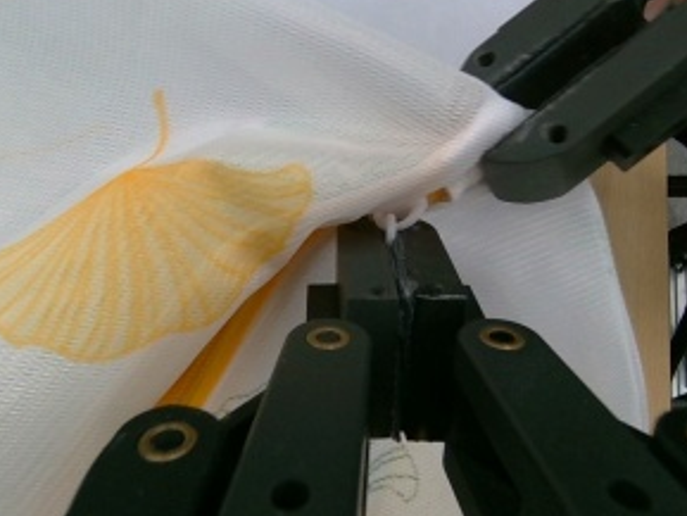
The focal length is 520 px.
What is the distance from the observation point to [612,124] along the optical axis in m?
0.13

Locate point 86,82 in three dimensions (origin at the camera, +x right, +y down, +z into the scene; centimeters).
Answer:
(-6.6, -4.5, 13.0)

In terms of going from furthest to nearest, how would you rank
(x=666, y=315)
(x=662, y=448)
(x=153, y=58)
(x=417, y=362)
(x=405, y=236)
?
(x=666, y=315)
(x=153, y=58)
(x=405, y=236)
(x=417, y=362)
(x=662, y=448)

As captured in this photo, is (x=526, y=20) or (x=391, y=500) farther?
(x=526, y=20)

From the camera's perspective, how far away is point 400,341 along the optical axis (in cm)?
8.7

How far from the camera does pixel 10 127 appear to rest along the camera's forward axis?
11.7 cm

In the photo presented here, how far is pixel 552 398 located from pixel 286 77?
0.401ft

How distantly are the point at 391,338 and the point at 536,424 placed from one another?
0.03 meters

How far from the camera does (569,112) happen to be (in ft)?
0.45

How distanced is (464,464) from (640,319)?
0.625 ft

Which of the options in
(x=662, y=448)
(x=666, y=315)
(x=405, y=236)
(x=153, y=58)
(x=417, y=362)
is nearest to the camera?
(x=662, y=448)

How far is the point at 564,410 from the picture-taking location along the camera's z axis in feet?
0.20

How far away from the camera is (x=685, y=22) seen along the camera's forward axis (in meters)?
0.13

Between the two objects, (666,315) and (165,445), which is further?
(666,315)

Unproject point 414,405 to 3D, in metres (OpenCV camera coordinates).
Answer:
(0.012, 0.025, 0.090)

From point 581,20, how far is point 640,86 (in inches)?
1.19

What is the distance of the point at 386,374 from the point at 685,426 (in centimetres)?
4.1

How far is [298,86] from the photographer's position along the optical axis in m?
0.15

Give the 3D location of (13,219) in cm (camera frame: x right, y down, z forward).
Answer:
(-7.1, -0.8, 10.8)

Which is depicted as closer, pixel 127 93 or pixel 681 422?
pixel 681 422

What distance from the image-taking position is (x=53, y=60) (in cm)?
13.5

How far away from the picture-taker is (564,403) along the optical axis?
0.06 metres
